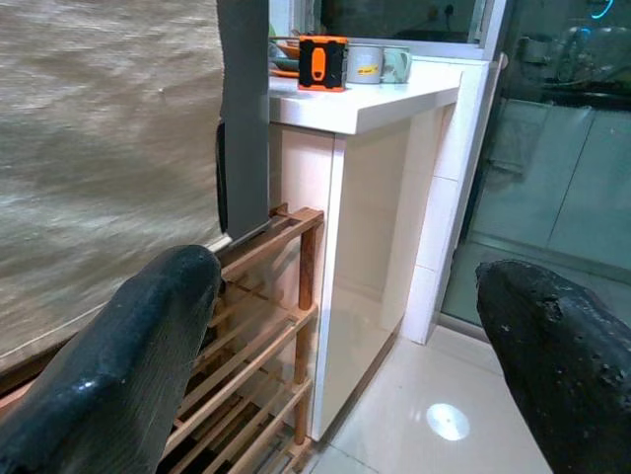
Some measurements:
Distance of the point at (614, 336) relative to the point at (454, 39)? Report lengths in m. Use a full sentence. The estimated distance from the point at (614, 336) to the point at (454, 39) is 1.177 metres.
What's the camera depth reading for the point at (478, 157)? Report lengths in m. Use a full sentence. The point at (478, 157) lies at roughly 1.103 metres from the camera.
Find the depth of the point at (134, 87). Report lengths in m. Use a full sentence. The distance between the lens and the point at (134, 87) is 0.313 metres.
What depth does the camera see the point at (454, 39) at? Report lengths in m. Tell me briefly. The point at (454, 39) sits 1.062 metres from the camera.
Is the point at (315, 22) farther from the camera than the point at (122, 33)? Write 1 for yes and 0 for no. 1
